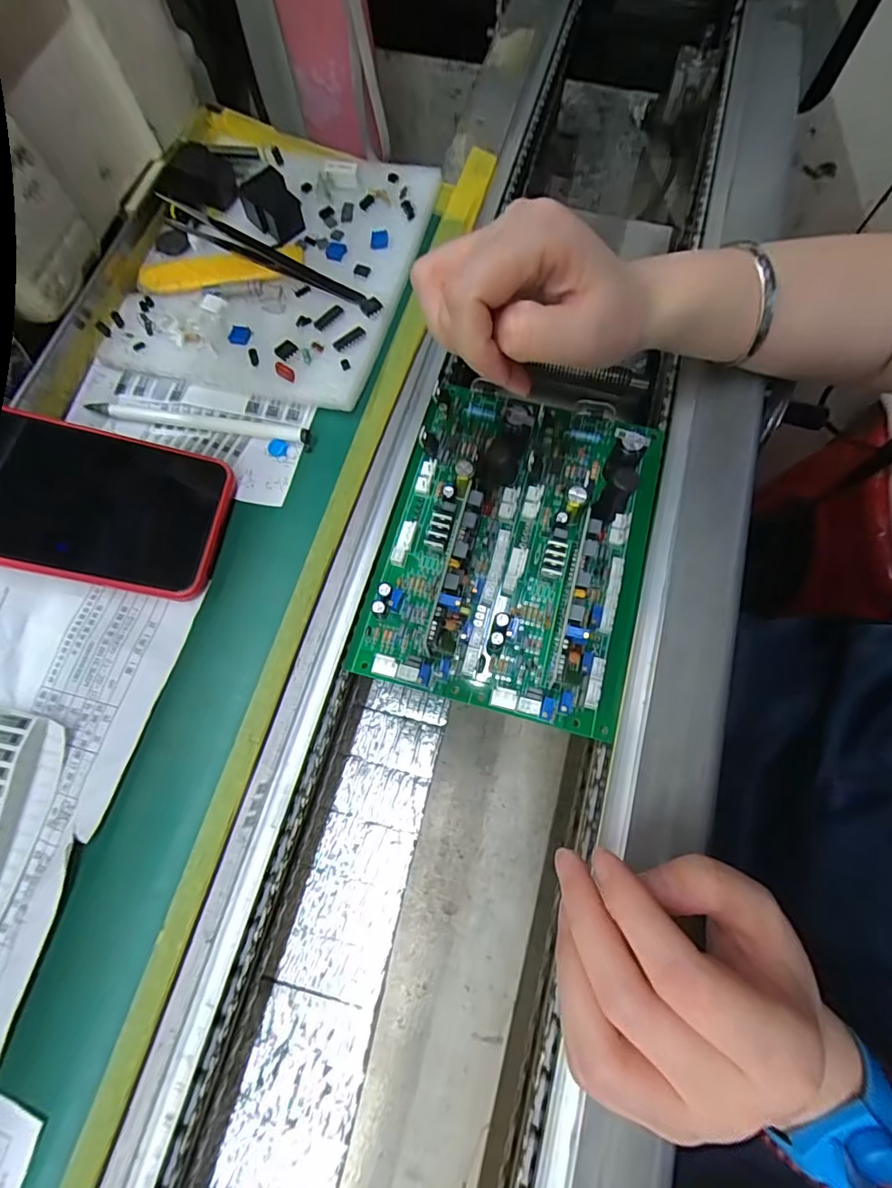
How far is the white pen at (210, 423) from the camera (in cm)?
29.2
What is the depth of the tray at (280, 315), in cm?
31.1
